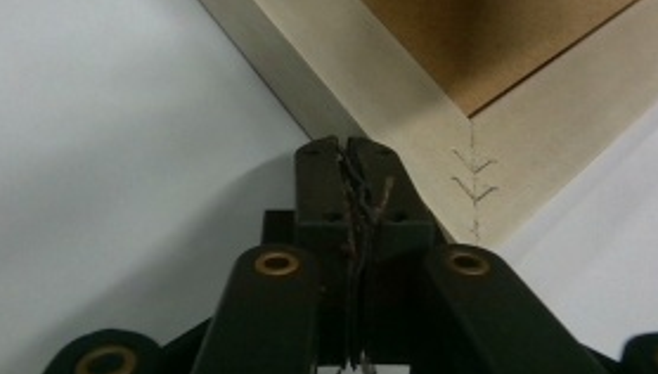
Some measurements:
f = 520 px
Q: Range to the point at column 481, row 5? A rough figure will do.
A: 14 cm
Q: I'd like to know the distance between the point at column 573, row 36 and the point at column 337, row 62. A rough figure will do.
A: 8 cm
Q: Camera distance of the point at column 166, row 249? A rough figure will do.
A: 10 cm
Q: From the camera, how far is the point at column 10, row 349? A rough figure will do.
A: 9 cm
